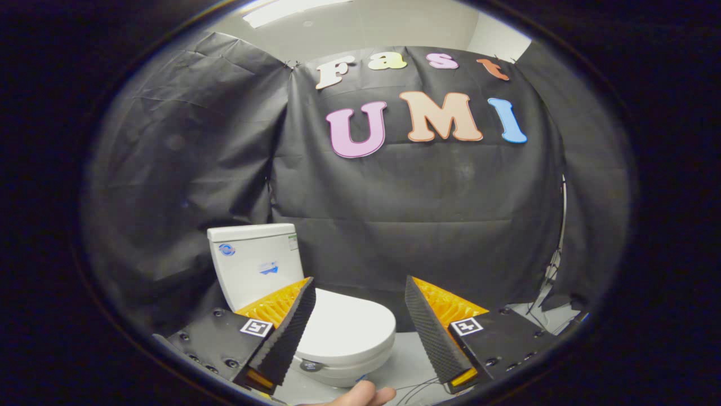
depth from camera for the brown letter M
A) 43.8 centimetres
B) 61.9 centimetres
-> B
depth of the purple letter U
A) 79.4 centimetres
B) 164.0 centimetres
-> A
